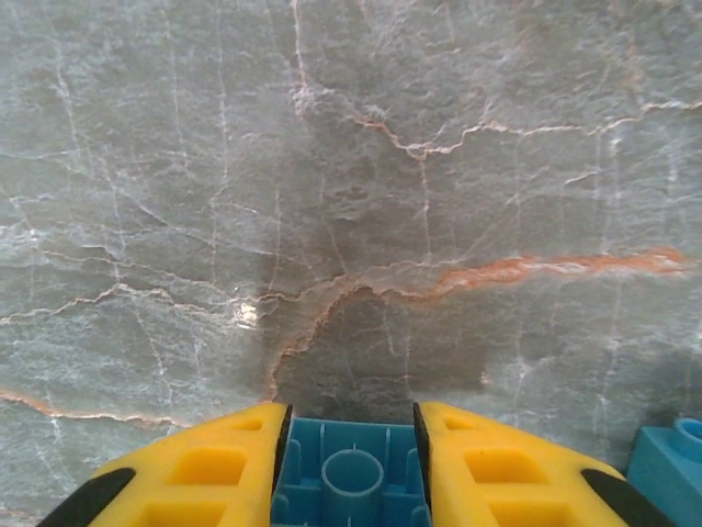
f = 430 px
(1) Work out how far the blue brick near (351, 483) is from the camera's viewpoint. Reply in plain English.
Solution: 9 cm or so.
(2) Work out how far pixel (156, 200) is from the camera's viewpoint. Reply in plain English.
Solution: 9 cm or so.
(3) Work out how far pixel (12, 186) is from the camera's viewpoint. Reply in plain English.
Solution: 10 cm or so.
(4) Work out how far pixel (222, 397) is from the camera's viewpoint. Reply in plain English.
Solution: 11 cm or so.
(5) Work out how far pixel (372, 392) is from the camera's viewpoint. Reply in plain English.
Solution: 11 cm or so.
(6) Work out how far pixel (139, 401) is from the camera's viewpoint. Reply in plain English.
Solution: 11 cm or so.
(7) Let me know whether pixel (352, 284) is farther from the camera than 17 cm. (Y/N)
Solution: N
